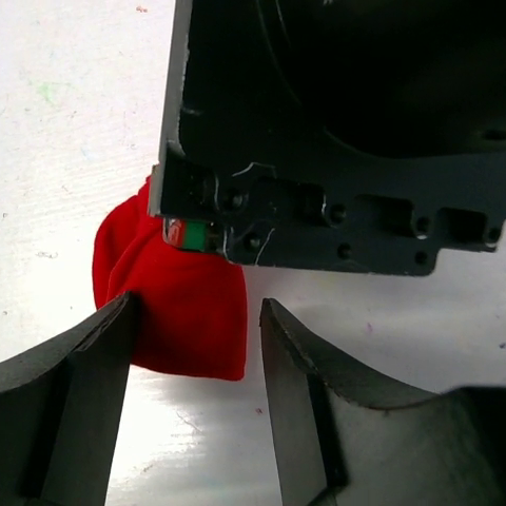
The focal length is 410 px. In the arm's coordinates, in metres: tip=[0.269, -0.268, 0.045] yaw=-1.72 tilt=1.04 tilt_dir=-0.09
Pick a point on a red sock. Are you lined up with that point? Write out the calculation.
Red sock: at (191, 292)
Spot straight below the gripper: (198, 304)
Error right in the picture: about -0.003 m
Error up in the picture: about 0.005 m
Picture right, in the arm's axes = (cos(yaw), sin(yaw)) = (cos(-1.72), sin(-1.72)) = (-0.149, -0.989)
Picture up, in the arm's axes = (-sin(yaw), cos(yaw)) = (0.989, -0.149)
Move = error right * picture right + error up * picture up = -0.003 * (-0.149, -0.989) + 0.005 * (0.989, -0.149) = (0.005, 0.002) m
New position = tip + move = (0.269, -0.268) + (0.005, 0.002) = (0.274, -0.266) m
Length of the move = sqrt(0.005^2 + 0.002^2) = 0.005 m
Lined up (within 0.02 m)? 0.005 < 0.02, so yes
